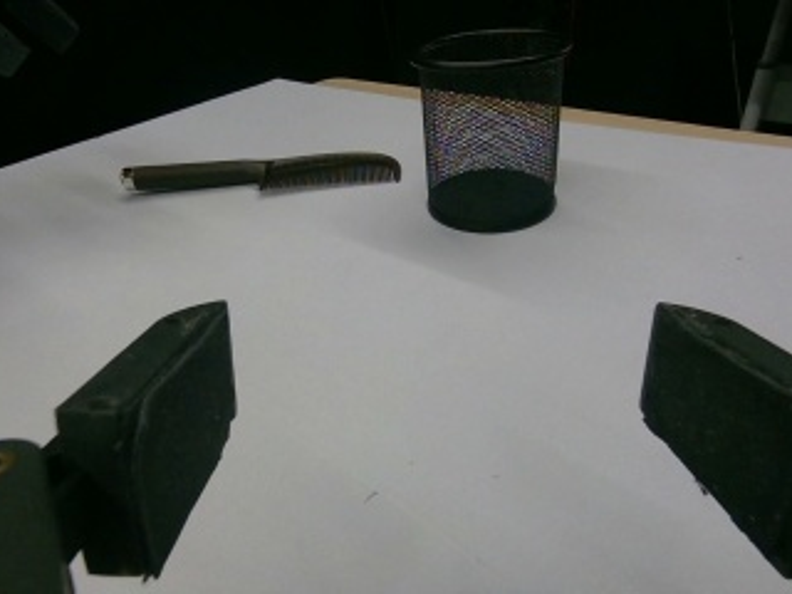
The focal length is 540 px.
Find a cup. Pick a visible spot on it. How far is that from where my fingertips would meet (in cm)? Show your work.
Where the fingertips would meet: at (435, 327), depth ≈ 11.2 cm
Cup: at (491, 70), depth ≈ 26.5 cm
Ahead = object depth − fingertip depth = 26.5 − 11.2 = 15.3 cm
Right of the fingertips ≈ 4.0 cm
Down from the fingertips ≈ -11.8 cm
Total distance = √(ahead² + right² + down²) = √(15.3² + 4.0² + (-11.8)²) = 19.7 cm
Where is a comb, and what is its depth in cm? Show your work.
Location: (337, 167)
Edge pixels: (125, 183), (397, 165)
Size in the image = √((397 − 125)² + (183 − 165)²) = 273 px
Physical size ≈ 21.1 cm
Depth = focal length × physical size ÷ size in the image = 540 × 21.1 ÷ 273 = 41.7 cm
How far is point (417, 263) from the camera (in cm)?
30.7
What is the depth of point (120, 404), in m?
0.062
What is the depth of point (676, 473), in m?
0.182
